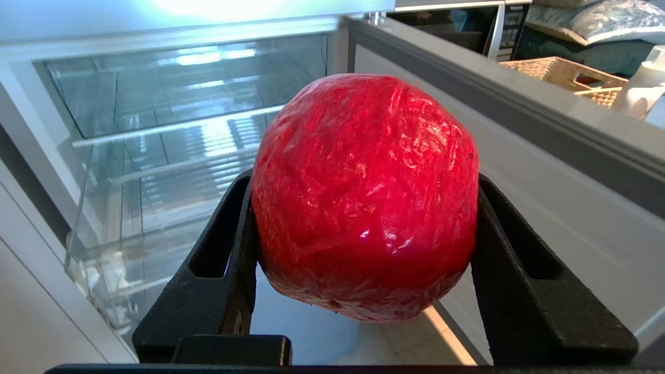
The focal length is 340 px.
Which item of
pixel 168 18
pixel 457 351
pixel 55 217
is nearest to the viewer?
pixel 168 18

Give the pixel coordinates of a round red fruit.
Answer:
[366,194]

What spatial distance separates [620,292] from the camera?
0.883ft

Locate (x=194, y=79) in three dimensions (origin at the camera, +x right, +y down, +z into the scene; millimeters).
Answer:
(-243, -180, 588)

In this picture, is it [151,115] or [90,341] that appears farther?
[90,341]

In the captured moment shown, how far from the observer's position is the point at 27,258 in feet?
2.07

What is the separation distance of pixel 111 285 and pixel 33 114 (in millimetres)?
279

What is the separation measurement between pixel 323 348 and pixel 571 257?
38.85 inches

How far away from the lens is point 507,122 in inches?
12.92

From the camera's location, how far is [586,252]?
28.5 cm

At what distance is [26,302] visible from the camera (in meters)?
0.68

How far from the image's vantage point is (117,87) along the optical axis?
1.758ft

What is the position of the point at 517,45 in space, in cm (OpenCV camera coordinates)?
(55.5, -41.7, 102.8)

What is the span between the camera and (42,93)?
495mm

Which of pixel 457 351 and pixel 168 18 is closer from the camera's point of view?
pixel 168 18

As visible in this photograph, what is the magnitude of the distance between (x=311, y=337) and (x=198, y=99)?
0.79 metres

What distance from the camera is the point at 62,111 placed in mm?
520

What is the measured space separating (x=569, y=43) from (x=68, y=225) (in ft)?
4.37
